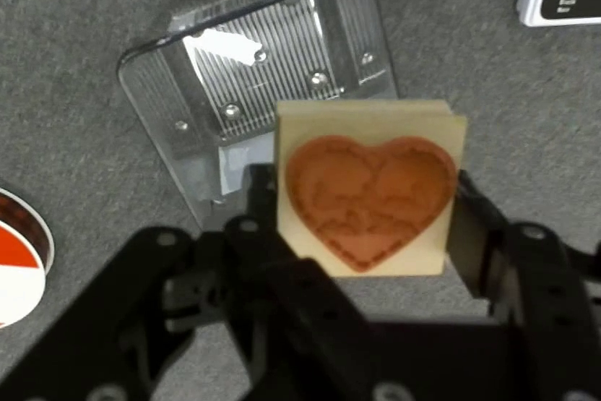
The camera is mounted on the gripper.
Prompt: Do you know how wide the red-brown heart is (cm)?
Response: approx. 4.0 centimeters

Prompt: Work out how far the red-brown heart is from the camera's viewpoint. Measure in cm.
Response: approx. 14.3 centimeters

